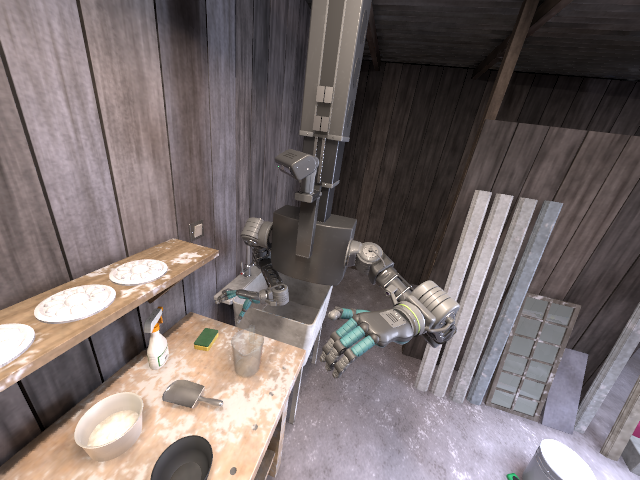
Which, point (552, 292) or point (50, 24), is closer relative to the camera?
point (50, 24)

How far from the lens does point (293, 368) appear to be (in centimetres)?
101.7

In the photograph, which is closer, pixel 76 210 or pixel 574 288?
pixel 76 210

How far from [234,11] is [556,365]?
2.928 m

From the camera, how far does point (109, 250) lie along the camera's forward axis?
2.600 ft

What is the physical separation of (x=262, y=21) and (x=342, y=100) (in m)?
0.938

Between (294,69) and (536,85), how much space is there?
2457 mm

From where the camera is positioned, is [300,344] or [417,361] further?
[417,361]

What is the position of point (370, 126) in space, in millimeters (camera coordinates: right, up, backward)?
(611, 1373, -2978)

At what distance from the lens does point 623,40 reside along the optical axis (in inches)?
63.89

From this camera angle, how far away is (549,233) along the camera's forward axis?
1.594 metres

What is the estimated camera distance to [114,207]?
77.7 cm

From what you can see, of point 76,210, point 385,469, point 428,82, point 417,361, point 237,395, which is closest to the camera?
point 76,210

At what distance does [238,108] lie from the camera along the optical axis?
125.3 cm

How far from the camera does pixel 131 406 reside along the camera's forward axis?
0.774m

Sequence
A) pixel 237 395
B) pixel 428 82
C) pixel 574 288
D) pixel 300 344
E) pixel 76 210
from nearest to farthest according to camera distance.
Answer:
1. pixel 76 210
2. pixel 237 395
3. pixel 300 344
4. pixel 574 288
5. pixel 428 82

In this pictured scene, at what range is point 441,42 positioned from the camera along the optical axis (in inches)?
80.39

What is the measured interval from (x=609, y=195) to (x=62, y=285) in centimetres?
263.2

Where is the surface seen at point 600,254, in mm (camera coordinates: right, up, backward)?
(1838, -95, -1613)

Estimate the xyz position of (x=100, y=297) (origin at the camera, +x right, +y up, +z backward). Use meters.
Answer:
(-0.572, -0.150, -0.642)

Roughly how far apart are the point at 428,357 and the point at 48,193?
2256mm

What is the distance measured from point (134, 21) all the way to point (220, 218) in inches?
31.23

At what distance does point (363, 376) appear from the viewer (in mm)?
2035
